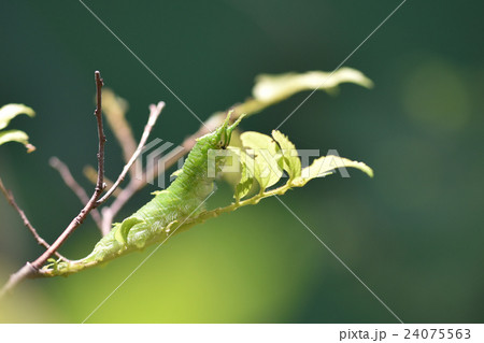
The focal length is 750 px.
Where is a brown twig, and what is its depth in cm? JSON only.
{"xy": [98, 185], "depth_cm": 12.7}
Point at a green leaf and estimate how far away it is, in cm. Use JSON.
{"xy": [304, 83], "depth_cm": 17.8}
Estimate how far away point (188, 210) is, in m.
0.144
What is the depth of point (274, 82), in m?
0.184
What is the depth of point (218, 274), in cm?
21.1
